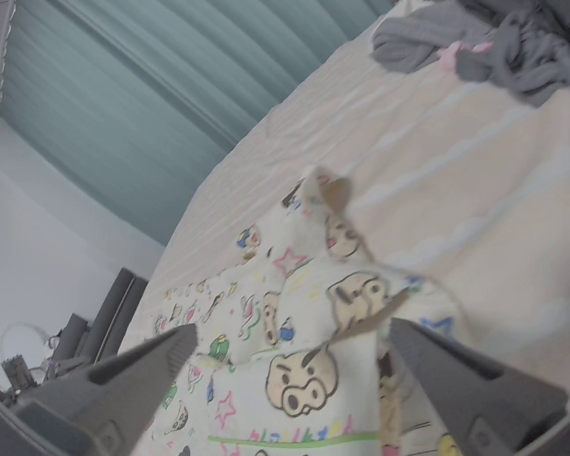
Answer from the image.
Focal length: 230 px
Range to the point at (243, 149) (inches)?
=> 38.8 inches.
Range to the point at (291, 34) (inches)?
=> 39.3 inches.
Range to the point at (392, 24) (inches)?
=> 10.5 inches.
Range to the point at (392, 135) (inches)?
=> 9.4 inches.
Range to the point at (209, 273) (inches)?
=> 16.6 inches.
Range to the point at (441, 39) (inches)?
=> 8.4 inches.
